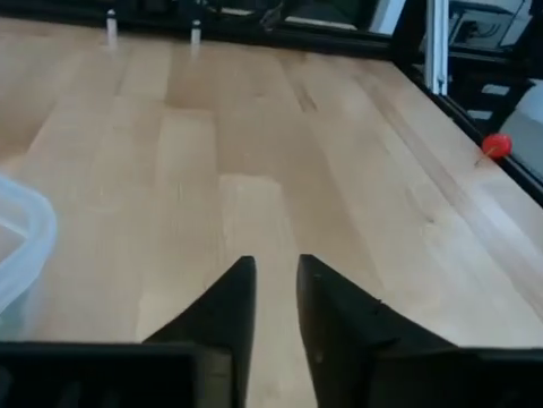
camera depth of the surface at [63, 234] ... 20.4cm
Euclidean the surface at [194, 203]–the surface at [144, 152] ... 6.9cm
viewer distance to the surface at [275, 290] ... 20.6cm
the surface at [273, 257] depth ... 22.4cm
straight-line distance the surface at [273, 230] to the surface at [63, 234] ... 12.7cm
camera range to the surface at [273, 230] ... 24.2cm
